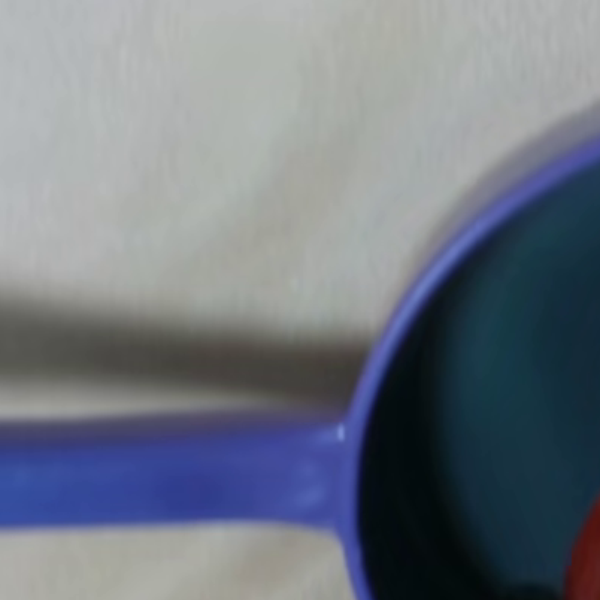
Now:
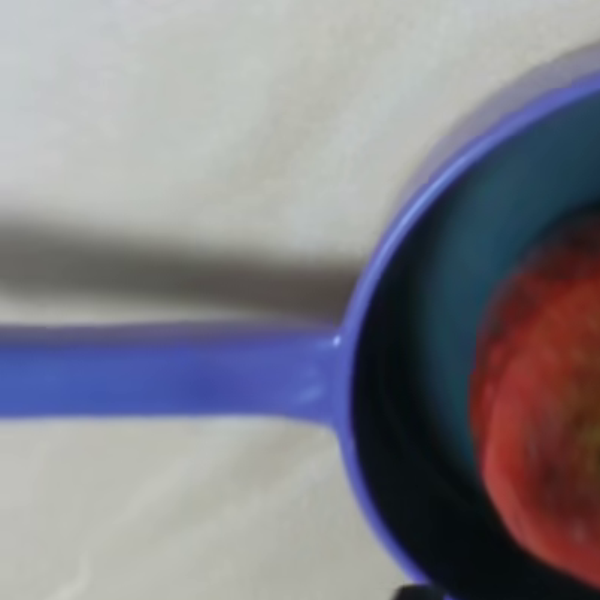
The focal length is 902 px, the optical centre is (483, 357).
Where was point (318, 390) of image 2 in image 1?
[321, 493]
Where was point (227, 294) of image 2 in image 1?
[220, 377]
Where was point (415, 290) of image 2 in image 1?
[433, 369]
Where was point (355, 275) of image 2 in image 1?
[364, 352]
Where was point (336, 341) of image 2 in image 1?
[340, 433]
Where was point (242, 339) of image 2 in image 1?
[231, 433]
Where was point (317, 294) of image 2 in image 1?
[322, 376]
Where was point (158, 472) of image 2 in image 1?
[145, 578]
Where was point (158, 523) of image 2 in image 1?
out of view
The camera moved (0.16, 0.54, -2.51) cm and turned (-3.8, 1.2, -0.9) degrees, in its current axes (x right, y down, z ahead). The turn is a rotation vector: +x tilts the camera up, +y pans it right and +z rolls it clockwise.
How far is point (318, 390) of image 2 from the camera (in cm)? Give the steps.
In image 1: (321, 493)
Lens distortion: small
Without the rotation = (321, 493) rotated by (3.8, -1.2, 0.9) degrees = (301, 430)
Disparity in y = 430 - 390 = 40 px
Pixels from centre = 430 - 357 = 73 px
Depth = (focal length × move down - pixels from centre × move ahead) / disparity = (902 × 0.54 - 73 × (-2.51)) / 40 = (487.08 - (-183.23)) / 40 = 670.31 / 40 = 16.8 cm
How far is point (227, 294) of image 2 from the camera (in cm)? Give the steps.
In image 1: (220, 377)
Lens distortion: small
Without the rotation = (220, 377) rotated by (3.8, -1.2, 0.9) degrees = (199, 313)
Disparity in x = 199 - 227 = -28 px
Pixels from centre = 199 - 483 = -284 px
Depth = (focal length × move right - pixels from centre × move ahead) / disparity = (902 × 0.16 - (-284) × (-2.51)) / (-28) = (144.32 - 712.84) / (-28) = -568.52 / (-28) = 20.3 cm
